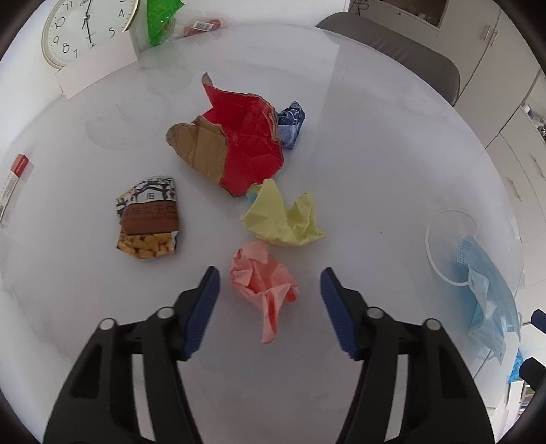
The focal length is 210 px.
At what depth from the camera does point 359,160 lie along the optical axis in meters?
0.172

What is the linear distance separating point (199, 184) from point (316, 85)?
0.648ft

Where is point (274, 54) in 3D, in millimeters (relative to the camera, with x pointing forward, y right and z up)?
(263, 11, 277)

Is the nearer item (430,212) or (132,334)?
(132,334)

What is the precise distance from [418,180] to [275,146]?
154 mm

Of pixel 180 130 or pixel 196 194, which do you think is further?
pixel 196 194

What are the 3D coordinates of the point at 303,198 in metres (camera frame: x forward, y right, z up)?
(0.133, 0.023, 0.016)

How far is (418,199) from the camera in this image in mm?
160

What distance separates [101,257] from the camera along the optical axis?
12.5cm

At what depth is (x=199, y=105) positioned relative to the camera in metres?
0.195

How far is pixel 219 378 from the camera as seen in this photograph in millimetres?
100

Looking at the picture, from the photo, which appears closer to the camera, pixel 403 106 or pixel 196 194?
pixel 196 194

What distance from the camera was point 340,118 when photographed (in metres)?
0.196

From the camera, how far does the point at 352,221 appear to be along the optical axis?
0.483 ft

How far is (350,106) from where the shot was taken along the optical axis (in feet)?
0.685

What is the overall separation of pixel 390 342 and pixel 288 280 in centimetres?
6.9

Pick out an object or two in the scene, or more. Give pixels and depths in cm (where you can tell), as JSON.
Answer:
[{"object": "snack packet", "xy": [149, 218], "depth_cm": 12.2}, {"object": "mask", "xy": [484, 283]}, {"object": "wall clock", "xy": [85, 30]}, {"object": "blue wrapper", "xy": [290, 126], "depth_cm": 14.3}, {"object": "green bag", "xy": [160, 20]}, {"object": "small red-and-white box", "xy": [9, 186]}]

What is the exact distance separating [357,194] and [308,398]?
0.154m
